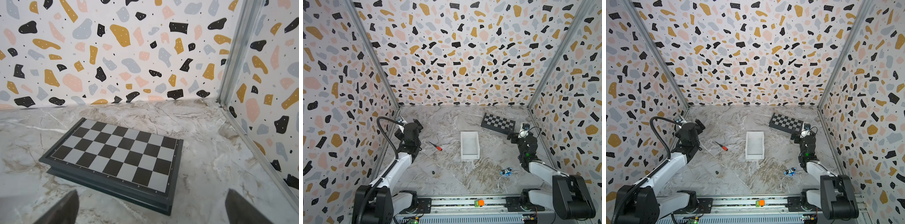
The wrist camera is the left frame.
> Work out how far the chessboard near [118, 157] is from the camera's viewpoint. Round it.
Approx. 28cm
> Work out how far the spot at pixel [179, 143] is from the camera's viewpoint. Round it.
Approx. 30cm
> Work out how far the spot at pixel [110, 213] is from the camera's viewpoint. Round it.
Approx. 24cm
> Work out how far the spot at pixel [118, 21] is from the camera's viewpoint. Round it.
Approx. 40cm
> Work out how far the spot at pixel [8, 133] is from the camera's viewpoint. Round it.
Approx. 39cm
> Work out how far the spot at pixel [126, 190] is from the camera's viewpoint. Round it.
Approx. 23cm
